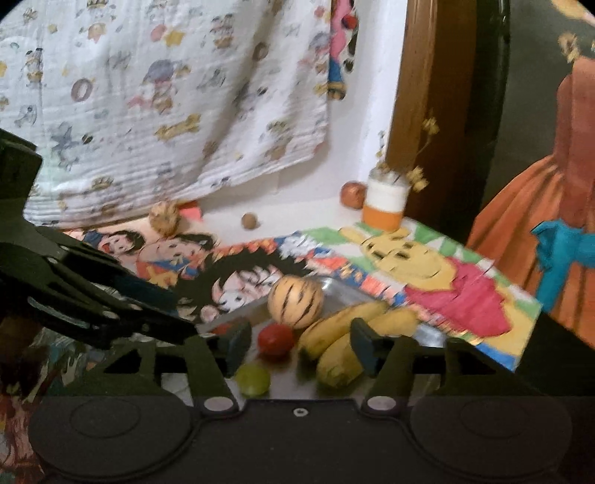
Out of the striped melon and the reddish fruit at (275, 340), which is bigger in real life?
striped melon
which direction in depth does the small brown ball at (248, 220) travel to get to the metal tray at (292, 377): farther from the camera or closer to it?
closer
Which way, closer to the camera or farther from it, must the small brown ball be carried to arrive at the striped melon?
closer
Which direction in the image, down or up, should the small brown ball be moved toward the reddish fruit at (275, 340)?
down
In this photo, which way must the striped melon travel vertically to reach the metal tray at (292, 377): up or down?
down
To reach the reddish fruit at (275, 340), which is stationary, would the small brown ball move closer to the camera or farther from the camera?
closer
